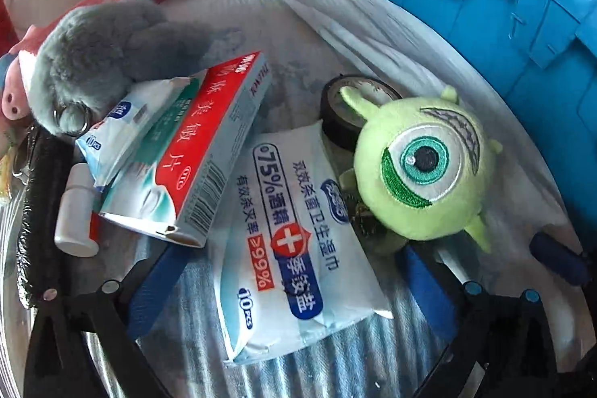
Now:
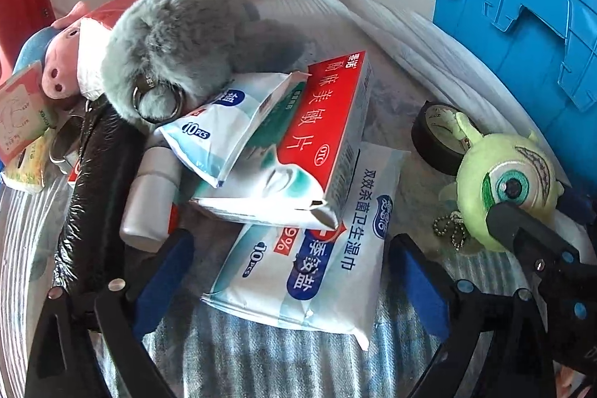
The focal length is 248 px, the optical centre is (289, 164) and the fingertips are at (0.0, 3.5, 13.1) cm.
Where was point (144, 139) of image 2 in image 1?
[72, 151]
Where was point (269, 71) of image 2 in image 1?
[160, 78]
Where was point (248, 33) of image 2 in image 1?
[136, 44]
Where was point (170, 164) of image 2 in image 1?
[87, 176]
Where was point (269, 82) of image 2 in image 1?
[155, 90]
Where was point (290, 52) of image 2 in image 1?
[188, 52]
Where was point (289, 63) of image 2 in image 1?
[197, 61]
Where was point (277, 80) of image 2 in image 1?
[161, 87]
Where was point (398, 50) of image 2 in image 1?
[326, 26]
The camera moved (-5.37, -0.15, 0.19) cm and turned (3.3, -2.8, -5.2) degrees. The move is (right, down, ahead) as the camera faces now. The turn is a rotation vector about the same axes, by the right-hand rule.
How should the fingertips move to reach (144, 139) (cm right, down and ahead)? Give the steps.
Match in image 1: (72, 151)
Lens distortion: too large to triangulate
Estimated depth ≈ 11.4 cm
Right of the camera ≈ -7.6 cm
Down from the camera ≈ -1.3 cm
From the fingertips = (right, down, depth) − fingertips = (-7.6, -1.3, 11.4) − (0.0, 3.5, 13.1) = (-7.6, -4.8, -1.7) cm
Would closing now pinch that exact spot? no
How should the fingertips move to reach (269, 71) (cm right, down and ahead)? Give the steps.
Match in image 1: (160, 78)
Lens distortion: too large to triangulate
Estimated depth ≈ 13.3 cm
Right of the camera ≈ -1.1 cm
Down from the camera ≈ -5.2 cm
From the fingertips = (right, down, depth) − fingertips = (-1.1, -5.2, 13.3) − (0.0, 3.5, 13.1) = (-1.1, -8.7, 0.2) cm
Would closing now pinch that exact spot? no
